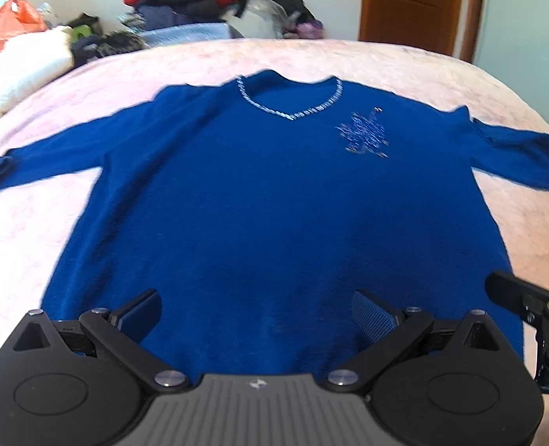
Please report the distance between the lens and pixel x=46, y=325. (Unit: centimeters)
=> 7.0 centimeters
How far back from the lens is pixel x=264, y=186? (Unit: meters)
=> 0.253 meters
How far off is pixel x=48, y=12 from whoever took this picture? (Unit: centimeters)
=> 125.2 centimeters
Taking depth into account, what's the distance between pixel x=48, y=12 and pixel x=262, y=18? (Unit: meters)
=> 1.671 meters
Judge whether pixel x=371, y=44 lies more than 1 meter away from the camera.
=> no
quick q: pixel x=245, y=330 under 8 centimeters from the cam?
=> no
